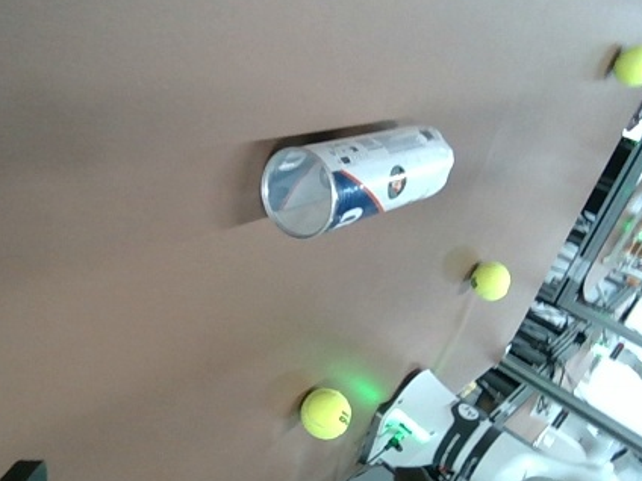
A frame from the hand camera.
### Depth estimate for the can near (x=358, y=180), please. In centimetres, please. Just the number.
47.7

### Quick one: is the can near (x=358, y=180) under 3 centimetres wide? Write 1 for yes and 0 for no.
0

